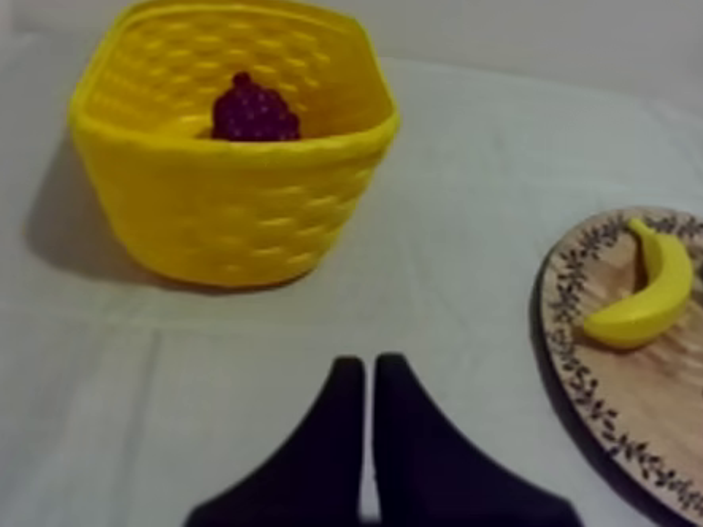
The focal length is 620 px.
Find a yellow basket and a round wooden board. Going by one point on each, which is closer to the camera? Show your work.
Yellow basket: at (232, 191), depth ≈ 31.7 cm
Round wooden board: at (646, 392), depth ≈ 35.8 cm
Depths: 31.7 < 35.8
Answer: yellow basket
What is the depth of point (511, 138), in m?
0.59
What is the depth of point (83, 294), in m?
0.36
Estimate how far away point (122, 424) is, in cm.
29.7
